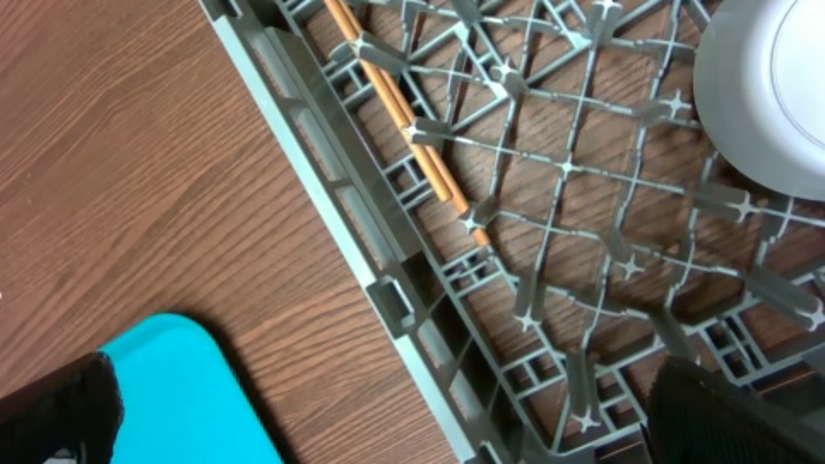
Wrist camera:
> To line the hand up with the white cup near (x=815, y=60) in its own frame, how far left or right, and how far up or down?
154 millimeters to the right; 29 millimeters up.
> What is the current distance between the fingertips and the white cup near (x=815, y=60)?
~201 millimeters.
